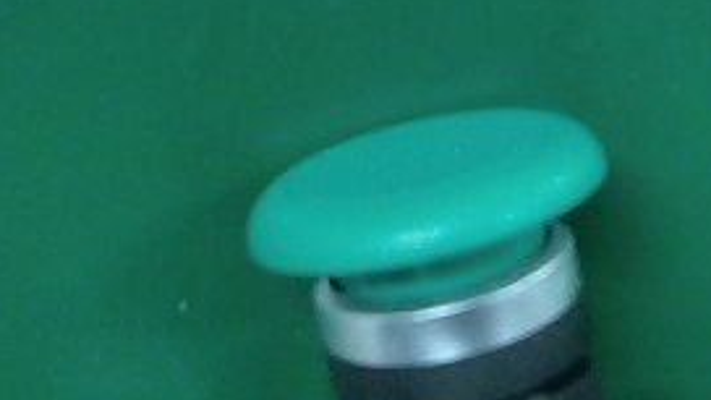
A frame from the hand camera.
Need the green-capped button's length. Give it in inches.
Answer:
1.6
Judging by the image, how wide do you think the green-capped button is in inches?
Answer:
0.8
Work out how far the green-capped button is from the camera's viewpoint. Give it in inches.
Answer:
5.0
